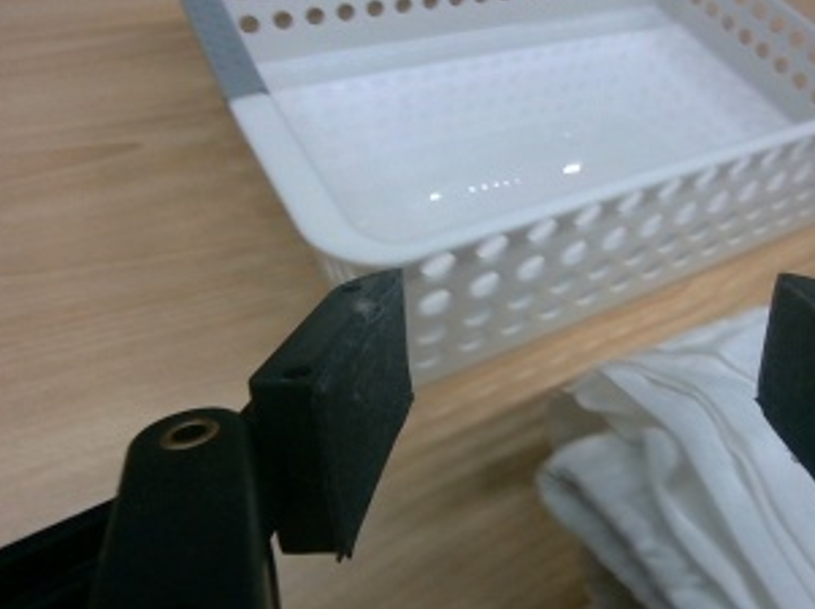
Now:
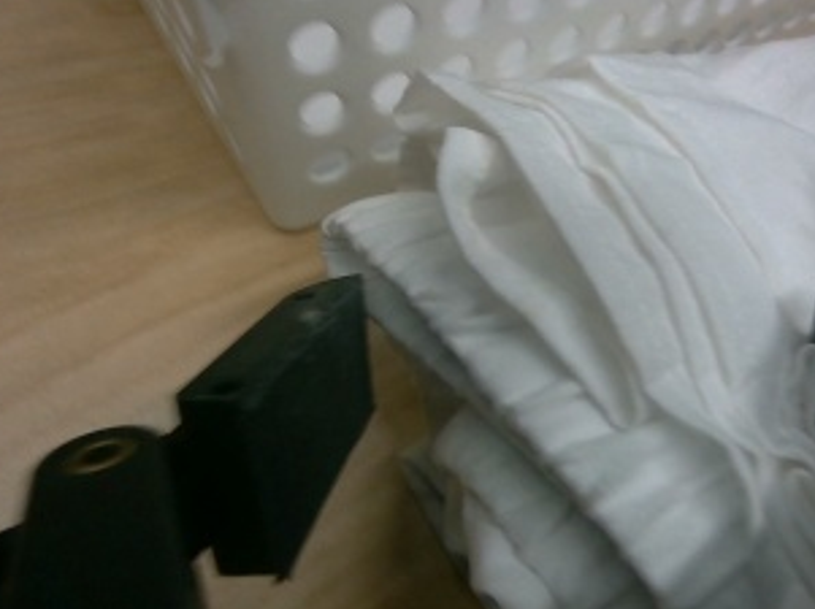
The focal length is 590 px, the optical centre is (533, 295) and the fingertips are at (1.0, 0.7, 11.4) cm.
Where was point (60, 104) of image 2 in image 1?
[236, 290]
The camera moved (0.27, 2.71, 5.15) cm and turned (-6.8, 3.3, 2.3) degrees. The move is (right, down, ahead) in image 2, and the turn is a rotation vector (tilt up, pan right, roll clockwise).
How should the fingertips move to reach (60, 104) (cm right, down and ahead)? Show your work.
Same point in image 1: (236, 290)
Lens distortion: small
Without the rotation = (236, 290) rotated by (6.8, -3.3, -2.3) degrees = (188, 231)
Disparity in x = 188 − 60 = 128 px
Pixels from centre = 188 − 533 = -345 px
Depth = (focal length × move right − pixels from centre × move ahead) / disparity = (590 × 0.27 − (-345) × 5.15) / 128 = (159.3 − (-1776.75)) / 128 = 1936.05 / 128 = 15.1 cm
Right of the camera = (x − centre x) × depth / focal length = (60 − 533) × 15.1 / 590 = -12.1 cm
Down from the camera = (y − centre y) × depth / focal length = (104 − 295) × 15.1 / 590 = -4.9 cm
Offset = (right, down, depth) − fingertips = (-12.1, -4.9, 15.1) − (1.0, 0.7, 11.4) = (-13.1, -5.6, 3.7) cm
Between the fingers? no
